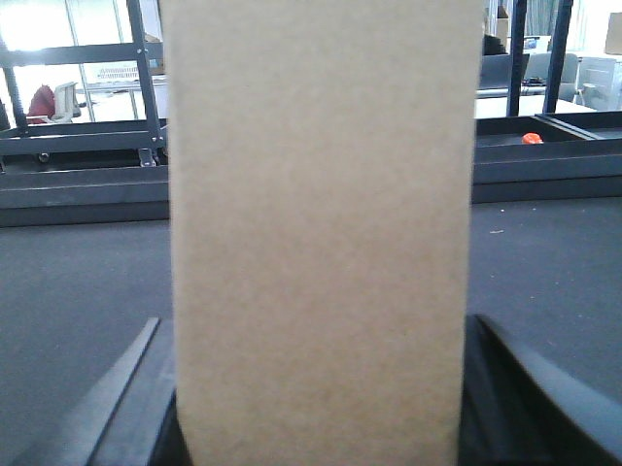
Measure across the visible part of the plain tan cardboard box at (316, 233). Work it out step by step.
Physical size ~ 5.0 cm
Edge pixels: (171, 233), (468, 233)
Size in pixels = 468 - 171 = 297 px
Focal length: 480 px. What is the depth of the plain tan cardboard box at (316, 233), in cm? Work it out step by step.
Distance from the camera = focal length * physical size / size in pixels = 480 * 5.0 / 297 = 8.1 cm
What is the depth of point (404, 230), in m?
0.078
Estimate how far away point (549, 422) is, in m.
0.072
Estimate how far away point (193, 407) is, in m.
0.081
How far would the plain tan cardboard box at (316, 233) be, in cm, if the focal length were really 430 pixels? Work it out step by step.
Distance from the camera = focal length * physical size / size in pixels = 430 * 5.0 / 297 = 7.2 cm
